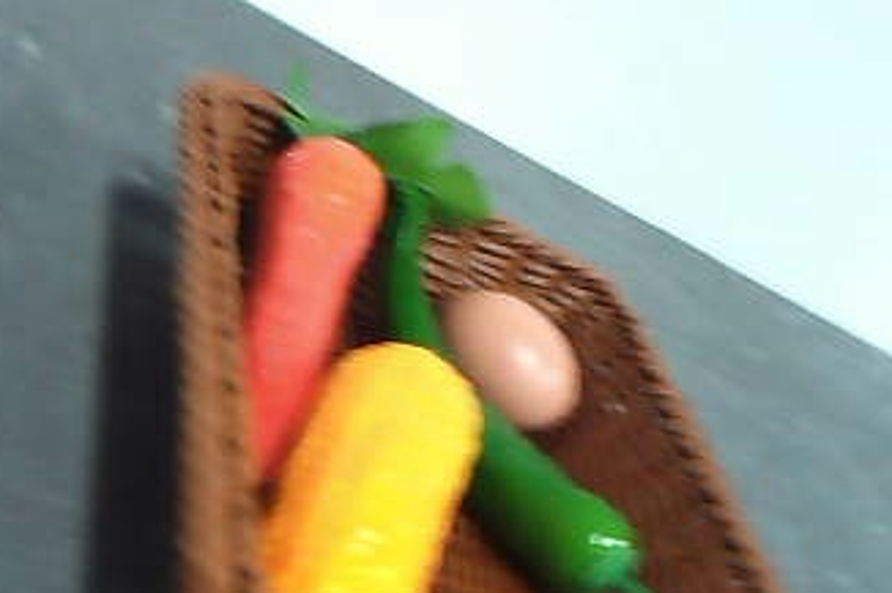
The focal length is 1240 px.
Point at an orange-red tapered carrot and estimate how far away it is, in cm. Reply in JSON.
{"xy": [321, 206], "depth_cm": 39.2}
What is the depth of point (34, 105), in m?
0.474
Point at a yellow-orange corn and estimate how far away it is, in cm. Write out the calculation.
Location: (376, 471)
Edges: (281, 493), (440, 550)
Size in pixels = √((440 - 281)² + (550 - 493)²) = 169 px
True size ≈ 4.3 cm
Depth = focal length × true size / size in pixels = 1240 × 4.3 / 169 = 31.6 cm
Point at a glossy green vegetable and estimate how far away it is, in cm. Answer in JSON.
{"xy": [570, 539], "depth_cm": 37.6}
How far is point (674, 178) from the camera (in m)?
0.841
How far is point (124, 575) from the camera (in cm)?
31.5
